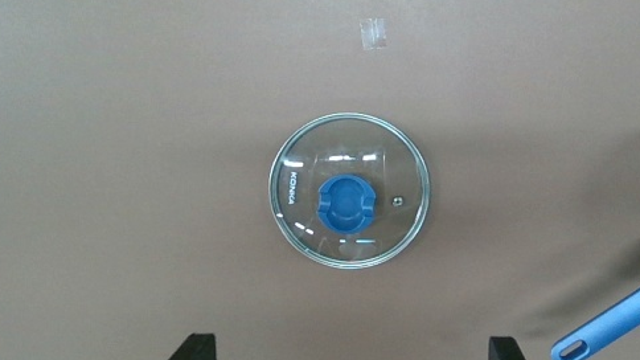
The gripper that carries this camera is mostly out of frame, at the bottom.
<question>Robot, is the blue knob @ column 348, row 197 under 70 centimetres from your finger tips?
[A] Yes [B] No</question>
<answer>[A]</answer>
